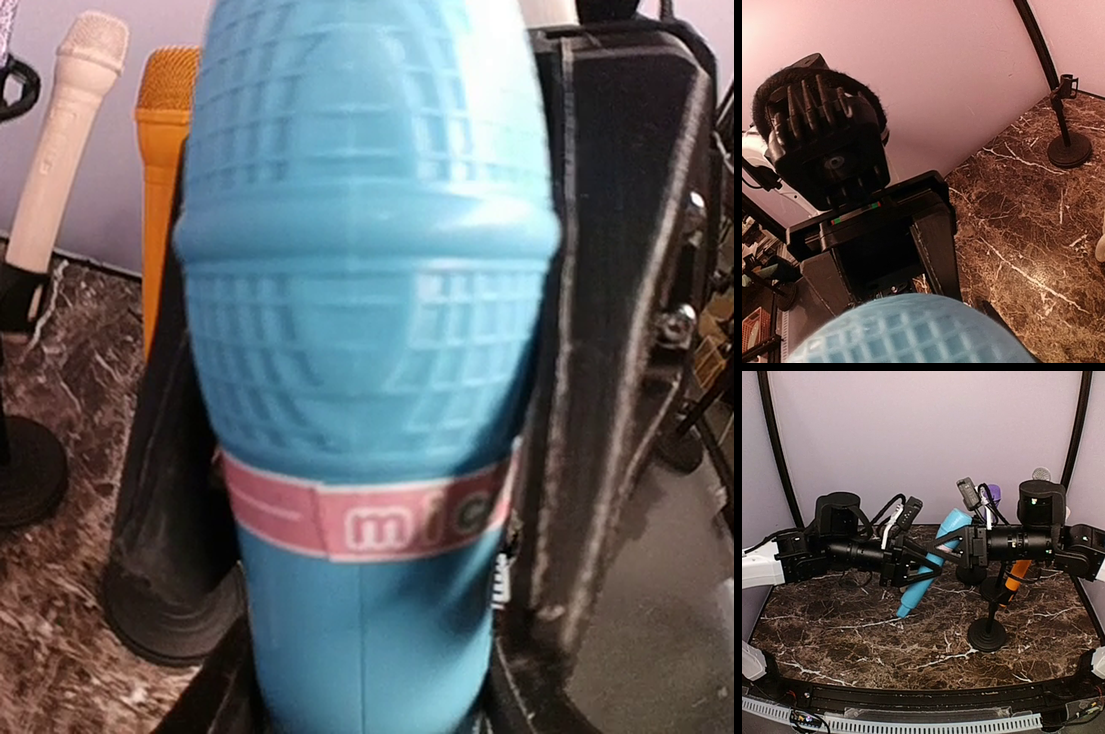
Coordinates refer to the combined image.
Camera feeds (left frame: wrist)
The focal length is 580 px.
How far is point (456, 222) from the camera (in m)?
0.050
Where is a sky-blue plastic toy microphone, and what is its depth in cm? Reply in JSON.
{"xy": [363, 261], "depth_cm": 4.9}
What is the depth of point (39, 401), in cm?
47.9
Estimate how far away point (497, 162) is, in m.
0.052
